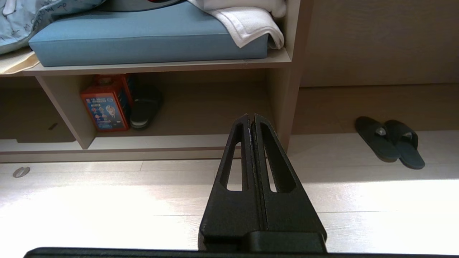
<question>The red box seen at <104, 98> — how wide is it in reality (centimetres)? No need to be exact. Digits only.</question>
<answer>16</answer>
